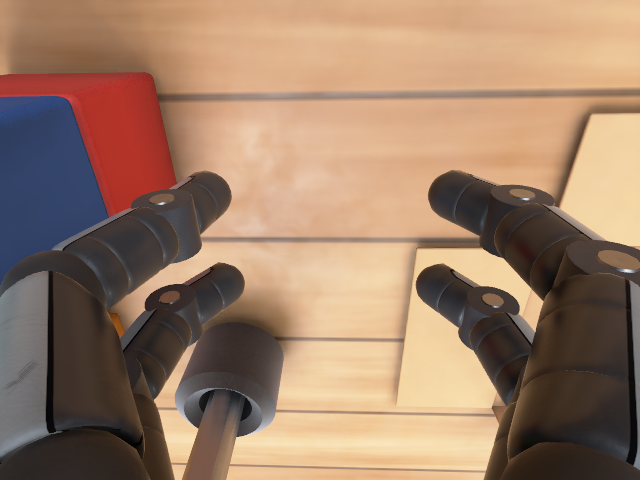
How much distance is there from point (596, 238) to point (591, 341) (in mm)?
37

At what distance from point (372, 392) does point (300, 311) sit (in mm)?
119

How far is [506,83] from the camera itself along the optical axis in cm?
21.8

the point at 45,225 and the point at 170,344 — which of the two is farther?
the point at 45,225

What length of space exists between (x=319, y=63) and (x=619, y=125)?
0.179m

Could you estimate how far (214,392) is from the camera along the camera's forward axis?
0.279 metres

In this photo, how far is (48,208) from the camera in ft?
0.458

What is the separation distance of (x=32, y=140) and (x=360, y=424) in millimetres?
367

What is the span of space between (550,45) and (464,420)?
33.4cm

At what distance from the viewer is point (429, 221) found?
26.5cm

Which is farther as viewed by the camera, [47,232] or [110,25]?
[110,25]

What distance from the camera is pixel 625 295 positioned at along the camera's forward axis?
0.063m

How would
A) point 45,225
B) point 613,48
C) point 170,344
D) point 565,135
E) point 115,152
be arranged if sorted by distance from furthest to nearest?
point 565,135 → point 613,48 → point 115,152 → point 45,225 → point 170,344

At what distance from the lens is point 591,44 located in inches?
8.13

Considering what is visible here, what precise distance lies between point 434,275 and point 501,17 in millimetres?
159

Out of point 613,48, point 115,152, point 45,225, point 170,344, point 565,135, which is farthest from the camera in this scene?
point 565,135

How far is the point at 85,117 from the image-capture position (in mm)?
160

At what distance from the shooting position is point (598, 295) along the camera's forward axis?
2.49 inches

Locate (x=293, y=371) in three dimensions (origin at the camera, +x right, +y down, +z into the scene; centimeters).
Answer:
(-2.5, 12.2, 34.8)

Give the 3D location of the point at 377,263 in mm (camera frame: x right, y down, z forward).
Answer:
(44, 18, 284)

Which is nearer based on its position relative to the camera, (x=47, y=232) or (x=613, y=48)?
(x=47, y=232)

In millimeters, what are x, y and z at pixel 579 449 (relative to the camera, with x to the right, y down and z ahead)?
(29, 23, 42)

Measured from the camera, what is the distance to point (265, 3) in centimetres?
20.2
